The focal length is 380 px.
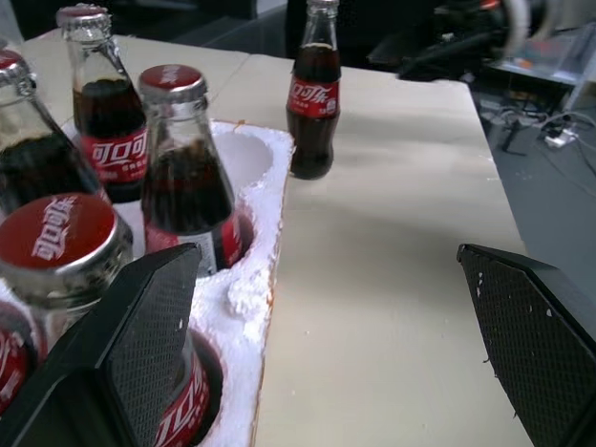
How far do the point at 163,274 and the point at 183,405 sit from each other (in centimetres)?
7.7

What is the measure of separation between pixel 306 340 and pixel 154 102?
0.19 meters

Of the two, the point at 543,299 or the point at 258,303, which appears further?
the point at 258,303

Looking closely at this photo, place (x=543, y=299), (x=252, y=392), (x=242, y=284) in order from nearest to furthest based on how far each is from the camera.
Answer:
(x=543, y=299), (x=252, y=392), (x=242, y=284)

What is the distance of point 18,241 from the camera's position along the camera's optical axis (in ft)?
0.28

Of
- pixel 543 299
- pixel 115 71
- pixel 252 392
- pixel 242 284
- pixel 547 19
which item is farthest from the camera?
pixel 547 19

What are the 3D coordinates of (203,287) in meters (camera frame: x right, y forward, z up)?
(-0.046, 0.184, -0.032)

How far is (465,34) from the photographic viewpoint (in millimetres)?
324

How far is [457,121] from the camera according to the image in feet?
1.83

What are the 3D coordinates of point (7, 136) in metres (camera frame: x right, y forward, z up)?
(-0.130, 0.165, 0.039)

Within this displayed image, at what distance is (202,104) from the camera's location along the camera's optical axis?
162 mm

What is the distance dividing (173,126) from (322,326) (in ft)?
0.59

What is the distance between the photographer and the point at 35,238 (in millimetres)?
87

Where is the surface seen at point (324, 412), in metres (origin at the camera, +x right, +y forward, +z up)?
(0.016, 0.231, -0.117)

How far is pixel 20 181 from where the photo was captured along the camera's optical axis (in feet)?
0.58

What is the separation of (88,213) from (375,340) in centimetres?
22.5

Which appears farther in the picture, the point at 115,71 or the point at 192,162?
the point at 115,71

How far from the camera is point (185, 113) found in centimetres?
15.9

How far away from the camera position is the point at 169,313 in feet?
0.26

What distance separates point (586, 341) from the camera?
59 millimetres

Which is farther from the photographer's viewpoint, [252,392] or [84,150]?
[84,150]

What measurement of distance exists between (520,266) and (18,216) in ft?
0.39

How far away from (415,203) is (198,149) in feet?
0.92
